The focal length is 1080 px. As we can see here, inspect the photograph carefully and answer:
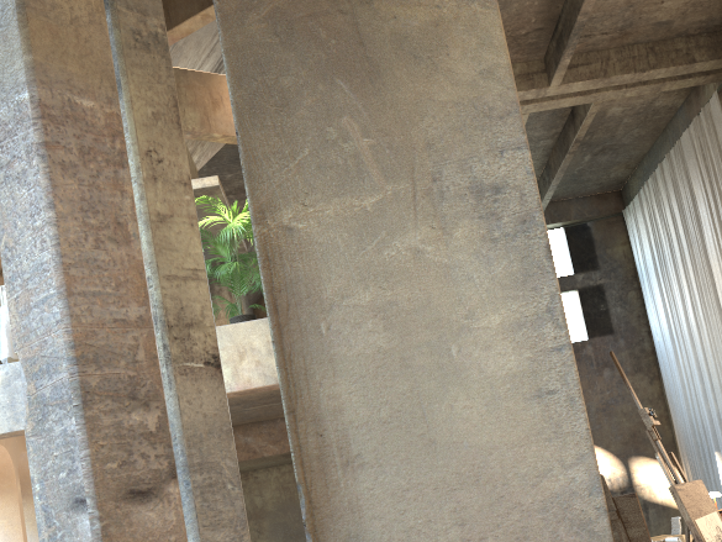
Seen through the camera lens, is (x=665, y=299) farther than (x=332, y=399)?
Yes

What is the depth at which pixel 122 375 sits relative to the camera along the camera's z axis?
10.9ft

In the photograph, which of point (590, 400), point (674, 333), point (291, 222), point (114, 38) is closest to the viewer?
point (291, 222)

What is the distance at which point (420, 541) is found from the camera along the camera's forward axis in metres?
3.83

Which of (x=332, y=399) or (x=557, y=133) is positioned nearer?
(x=332, y=399)

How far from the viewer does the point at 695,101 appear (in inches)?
880

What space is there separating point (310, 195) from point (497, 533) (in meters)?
1.44

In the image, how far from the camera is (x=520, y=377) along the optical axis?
3972 mm

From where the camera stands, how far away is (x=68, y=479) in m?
3.20

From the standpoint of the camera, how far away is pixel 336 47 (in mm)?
4297

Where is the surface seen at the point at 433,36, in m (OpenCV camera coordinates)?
(0.29, -0.91, 4.31)

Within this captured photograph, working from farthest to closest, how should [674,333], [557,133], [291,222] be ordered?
[674,333], [557,133], [291,222]

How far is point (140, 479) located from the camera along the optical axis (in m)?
3.25

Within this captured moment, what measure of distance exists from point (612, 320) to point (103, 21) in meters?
25.6

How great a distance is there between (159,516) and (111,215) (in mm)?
954

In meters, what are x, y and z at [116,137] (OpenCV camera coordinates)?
(-0.78, -0.42, 3.60)

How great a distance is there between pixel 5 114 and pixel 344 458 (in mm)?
1614

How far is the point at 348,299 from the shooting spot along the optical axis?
4.05 m

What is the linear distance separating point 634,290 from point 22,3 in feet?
85.9

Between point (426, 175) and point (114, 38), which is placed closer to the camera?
point (426, 175)

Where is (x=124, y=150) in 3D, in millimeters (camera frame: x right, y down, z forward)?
(-762, -386, 3601)

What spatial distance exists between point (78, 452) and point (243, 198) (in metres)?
19.4

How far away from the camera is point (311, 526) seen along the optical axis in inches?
151
